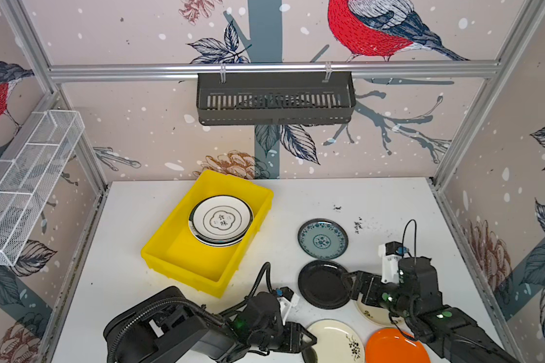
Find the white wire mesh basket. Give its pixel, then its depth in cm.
(47, 143), 91.1 cm
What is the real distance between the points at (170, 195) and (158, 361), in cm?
82.2
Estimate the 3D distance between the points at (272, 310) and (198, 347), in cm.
23.9
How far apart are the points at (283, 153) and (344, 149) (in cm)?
20.7
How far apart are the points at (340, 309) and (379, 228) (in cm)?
33.1
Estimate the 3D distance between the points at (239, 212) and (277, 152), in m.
0.26
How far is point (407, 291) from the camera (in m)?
0.67
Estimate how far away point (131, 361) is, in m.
0.47
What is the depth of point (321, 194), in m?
1.23
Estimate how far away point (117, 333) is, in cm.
49.7
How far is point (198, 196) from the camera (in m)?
1.14
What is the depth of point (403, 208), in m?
1.18
